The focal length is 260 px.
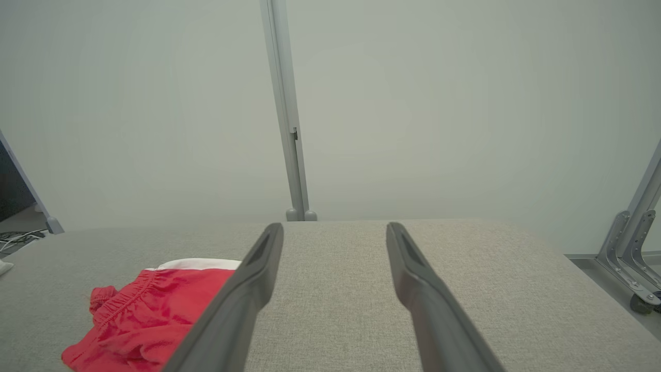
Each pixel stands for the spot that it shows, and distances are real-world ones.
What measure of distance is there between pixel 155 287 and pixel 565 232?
1.05 meters

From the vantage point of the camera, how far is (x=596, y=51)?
55.3 centimetres

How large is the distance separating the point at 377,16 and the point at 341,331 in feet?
2.15

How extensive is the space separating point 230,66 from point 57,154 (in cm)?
70.6

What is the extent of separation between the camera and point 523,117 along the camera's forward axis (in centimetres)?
63.8

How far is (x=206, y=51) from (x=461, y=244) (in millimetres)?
754

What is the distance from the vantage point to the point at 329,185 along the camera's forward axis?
78.3cm

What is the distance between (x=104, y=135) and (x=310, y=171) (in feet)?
2.18

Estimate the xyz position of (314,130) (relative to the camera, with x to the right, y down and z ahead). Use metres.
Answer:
(-0.042, -0.214, 0.711)

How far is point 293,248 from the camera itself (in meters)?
0.42

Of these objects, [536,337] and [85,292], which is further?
[85,292]

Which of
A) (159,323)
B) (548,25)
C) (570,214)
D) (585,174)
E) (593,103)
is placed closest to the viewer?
(159,323)

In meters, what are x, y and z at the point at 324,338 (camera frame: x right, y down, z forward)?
(-0.005, 0.138, 0.266)

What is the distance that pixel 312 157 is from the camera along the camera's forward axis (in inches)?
29.42

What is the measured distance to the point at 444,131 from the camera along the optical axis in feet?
2.22

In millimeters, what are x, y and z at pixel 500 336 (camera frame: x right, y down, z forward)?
(177, 134, 258)

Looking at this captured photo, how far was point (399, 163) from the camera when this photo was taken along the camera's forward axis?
2.382 feet

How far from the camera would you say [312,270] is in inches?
14.28

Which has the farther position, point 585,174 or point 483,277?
point 585,174

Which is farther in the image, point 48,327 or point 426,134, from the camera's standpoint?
point 426,134

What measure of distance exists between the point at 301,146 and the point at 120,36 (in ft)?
1.85

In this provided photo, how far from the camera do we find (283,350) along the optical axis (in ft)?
0.84

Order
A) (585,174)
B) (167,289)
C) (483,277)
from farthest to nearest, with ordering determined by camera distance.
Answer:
(585,174), (483,277), (167,289)
